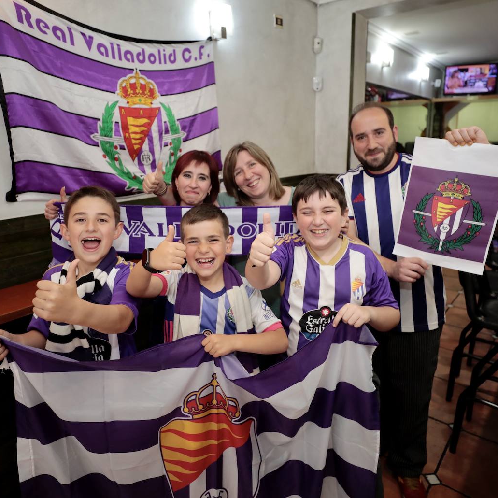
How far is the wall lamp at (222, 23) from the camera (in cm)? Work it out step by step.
Opposite edges: (219, 3), (220, 40)
Actual span ~ 31.7 cm
Apparent span = sqrt((220 - 219)**2 + (40 - 3)**2) = 37 px
Focal length ~ 390 px
Depth = focal length * actual span / apparent span = 390 * 31.7 / 37 = 334.1 cm
